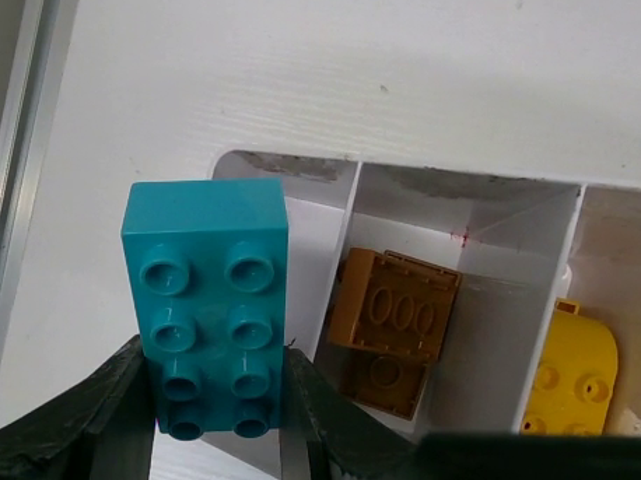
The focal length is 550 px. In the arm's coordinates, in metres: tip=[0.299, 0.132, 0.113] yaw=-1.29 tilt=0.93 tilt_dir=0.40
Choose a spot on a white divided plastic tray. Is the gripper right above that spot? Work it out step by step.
White divided plastic tray: pixel (528, 241)
Where the gripper would land: (218, 356)
Error right in the picture ≈ 0.081 m
Error up in the picture ≈ 0.031 m
Picture right, in the arm's axes = (cos(yaw), sin(yaw)) = (cos(-1.29), sin(-1.29)) = (0.277, -0.961)
Picture up, in the arm's axes = (-sin(yaw), cos(yaw)) = (0.961, 0.277)
Move = error right * picture right + error up * picture up = 0.081 * (0.277, -0.961) + 0.031 * (0.961, 0.277) = (0.052, -0.069) m
Goal = tip + move = (0.299, 0.132) + (0.052, -0.069) = (0.351, 0.063) m
Length of the move = sqrt(0.052^2 + (-0.069)^2) = 0.086 m
Lined up (within 0.02 m)? 0.086 >= 0.02, so no
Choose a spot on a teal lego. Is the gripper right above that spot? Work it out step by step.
Teal lego: pixel (205, 241)
Where the gripper would land: (218, 356)
Error right in the picture ≈ 0.006 m (measured in the arm's xy plane; from this camera angle, the point appears left of the landing spot)
Error up in the picture ≈ 0.024 m
Picture right, in the arm's axes = (cos(yaw), sin(yaw)) = (cos(-1.29), sin(-1.29)) = (0.277, -0.961)
Picture up, in the arm's axes = (-sin(yaw), cos(yaw)) = (0.961, 0.277)
Move = error right * picture right + error up * picture up = 0.006 * (0.277, -0.961) + 0.024 * (0.961, 0.277) = (0.025, 0.001) m
Goal = tip + move = (0.299, 0.132) + (0.025, 0.001) = (0.324, 0.133) m
Length of the move = sqrt(0.025^2 + 0.001^2) = 0.025 m
Lined up (within 0.02 m)? 0.025 >= 0.02, so no
